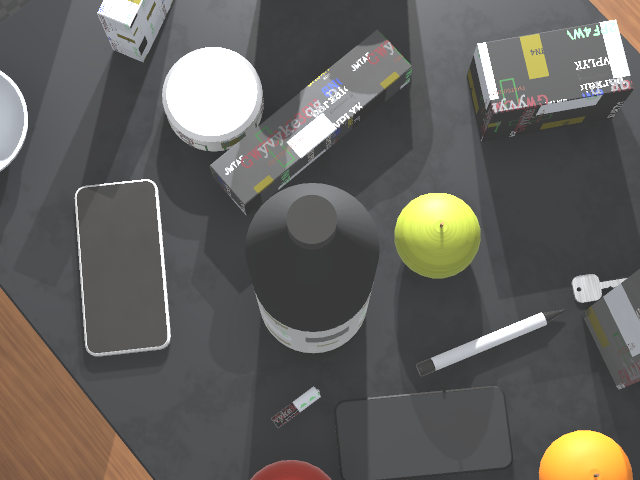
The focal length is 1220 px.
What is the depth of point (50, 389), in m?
1.786
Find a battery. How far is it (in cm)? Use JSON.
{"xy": [296, 407], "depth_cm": 99.3}
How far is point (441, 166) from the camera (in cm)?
104.9
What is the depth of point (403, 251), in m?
0.986
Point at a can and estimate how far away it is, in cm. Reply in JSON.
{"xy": [213, 98], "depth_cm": 102.5}
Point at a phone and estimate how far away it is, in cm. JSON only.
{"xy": [122, 268], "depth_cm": 102.0}
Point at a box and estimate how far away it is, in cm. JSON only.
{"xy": [311, 122], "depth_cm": 101.8}
